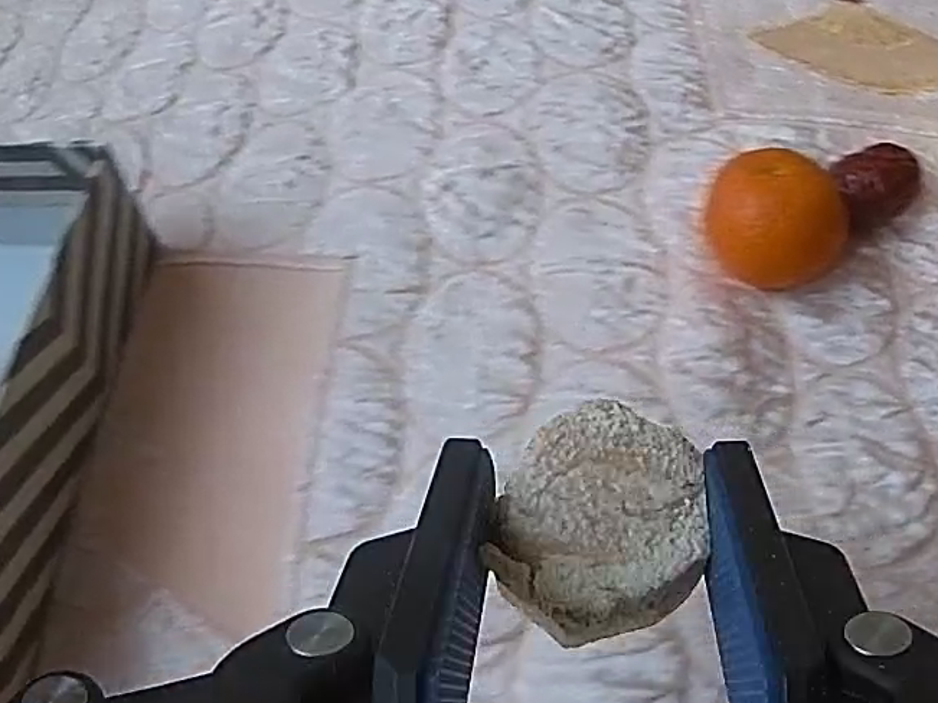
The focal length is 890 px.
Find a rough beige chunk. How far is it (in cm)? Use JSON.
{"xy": [598, 551], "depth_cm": 10.6}
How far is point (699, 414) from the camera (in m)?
0.181
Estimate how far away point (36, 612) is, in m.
0.143
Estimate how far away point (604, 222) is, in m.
0.214
